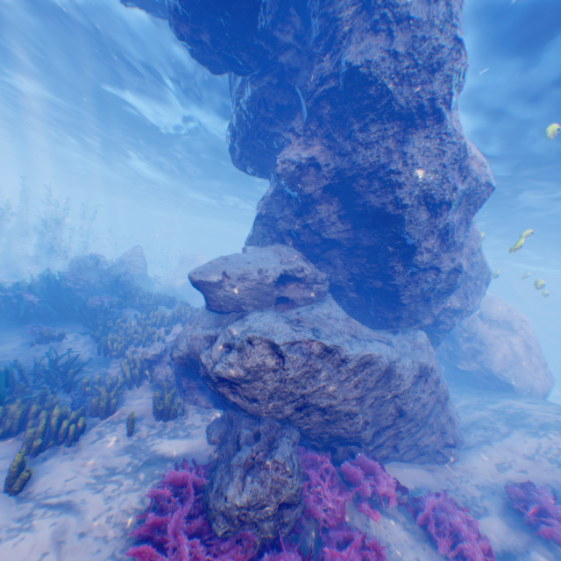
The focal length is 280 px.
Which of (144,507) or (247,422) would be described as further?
(247,422)

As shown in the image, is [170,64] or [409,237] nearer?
[409,237]

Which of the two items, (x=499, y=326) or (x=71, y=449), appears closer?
(x=71, y=449)

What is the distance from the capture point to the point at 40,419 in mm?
6125

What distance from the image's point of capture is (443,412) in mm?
8453

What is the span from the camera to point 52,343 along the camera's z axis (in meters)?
9.88

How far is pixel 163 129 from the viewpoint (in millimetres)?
18984

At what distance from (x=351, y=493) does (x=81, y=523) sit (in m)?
5.15

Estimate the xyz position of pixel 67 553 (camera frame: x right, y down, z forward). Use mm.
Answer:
(-3031, 3894, 4000)

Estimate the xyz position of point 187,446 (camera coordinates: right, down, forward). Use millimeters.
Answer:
(-2200, 3914, 6609)

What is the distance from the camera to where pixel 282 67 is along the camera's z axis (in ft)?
24.6

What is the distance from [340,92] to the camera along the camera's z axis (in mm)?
7129

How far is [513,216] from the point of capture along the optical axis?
20.5 metres

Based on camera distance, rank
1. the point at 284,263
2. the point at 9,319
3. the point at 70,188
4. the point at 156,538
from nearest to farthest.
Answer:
the point at 156,538
the point at 284,263
the point at 9,319
the point at 70,188

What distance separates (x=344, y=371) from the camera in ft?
20.4

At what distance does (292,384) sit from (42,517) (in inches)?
177

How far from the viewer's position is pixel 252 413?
6.19 metres

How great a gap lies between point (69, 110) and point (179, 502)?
81.0ft

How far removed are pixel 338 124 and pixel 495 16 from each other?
530cm

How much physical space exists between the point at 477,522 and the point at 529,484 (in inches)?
85.3

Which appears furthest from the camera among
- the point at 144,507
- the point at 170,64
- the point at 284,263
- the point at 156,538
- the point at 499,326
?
the point at 499,326

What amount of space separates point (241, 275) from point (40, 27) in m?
14.6

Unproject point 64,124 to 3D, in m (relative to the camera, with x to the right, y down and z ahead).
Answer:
(-16.96, -12.21, 22.02)
